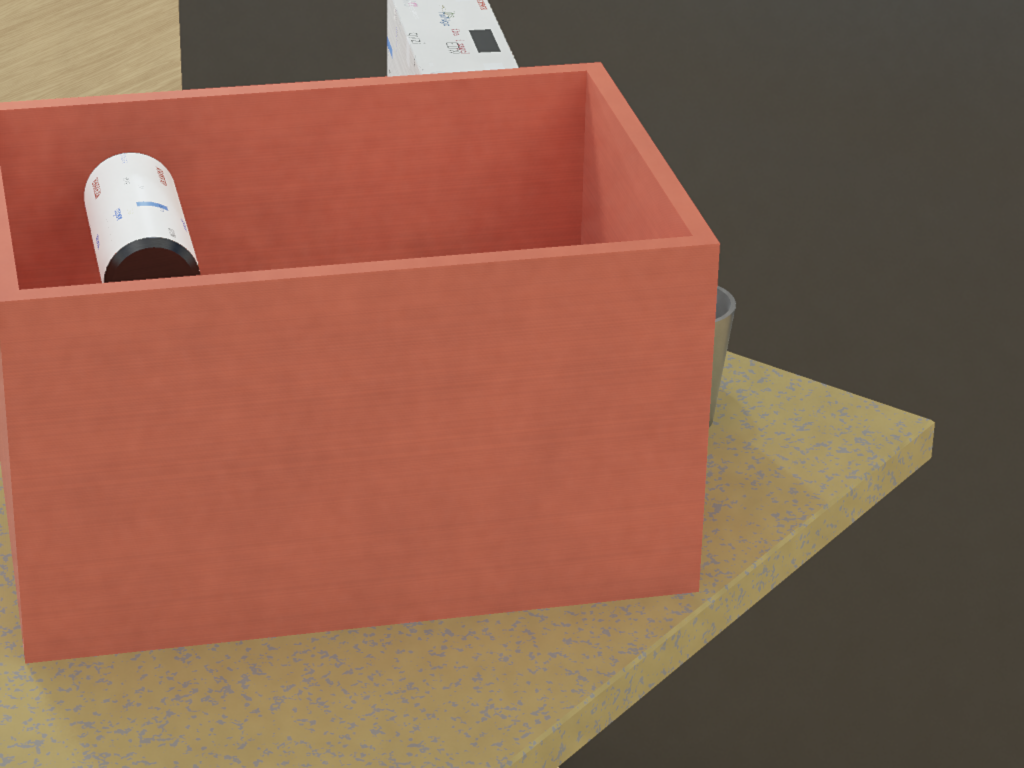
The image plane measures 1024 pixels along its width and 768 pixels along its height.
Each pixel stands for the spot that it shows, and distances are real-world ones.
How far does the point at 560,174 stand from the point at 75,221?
0.298 m

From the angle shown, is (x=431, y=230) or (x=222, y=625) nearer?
(x=222, y=625)

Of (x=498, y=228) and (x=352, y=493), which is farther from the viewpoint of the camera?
(x=498, y=228)

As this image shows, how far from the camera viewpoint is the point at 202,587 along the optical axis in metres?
1.526

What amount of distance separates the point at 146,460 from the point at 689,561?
318 millimetres

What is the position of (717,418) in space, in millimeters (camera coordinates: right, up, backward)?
(130, -22, -1779)

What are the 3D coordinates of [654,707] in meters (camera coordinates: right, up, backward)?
(0.127, -0.289, -2.506)

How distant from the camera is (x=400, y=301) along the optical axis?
57.86 inches

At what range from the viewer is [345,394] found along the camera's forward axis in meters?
1.489

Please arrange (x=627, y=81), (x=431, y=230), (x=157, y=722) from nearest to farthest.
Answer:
(x=157, y=722) → (x=431, y=230) → (x=627, y=81)

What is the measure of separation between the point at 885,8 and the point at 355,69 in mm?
535

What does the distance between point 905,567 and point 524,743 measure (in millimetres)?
867

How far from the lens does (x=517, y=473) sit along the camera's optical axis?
1.536 meters

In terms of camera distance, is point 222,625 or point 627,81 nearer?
point 222,625

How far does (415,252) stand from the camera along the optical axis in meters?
1.739

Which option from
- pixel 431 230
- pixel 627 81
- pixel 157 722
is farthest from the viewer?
pixel 627 81

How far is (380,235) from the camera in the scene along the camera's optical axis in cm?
172.8

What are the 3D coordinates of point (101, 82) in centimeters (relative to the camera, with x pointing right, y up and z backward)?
(-59.1, 43.4, -404.2)

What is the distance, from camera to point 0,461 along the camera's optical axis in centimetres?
170.7

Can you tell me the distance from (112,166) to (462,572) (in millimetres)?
311

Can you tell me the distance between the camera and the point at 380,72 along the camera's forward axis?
2.409 m

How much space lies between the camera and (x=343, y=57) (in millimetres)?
2428

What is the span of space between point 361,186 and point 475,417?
0.822 feet
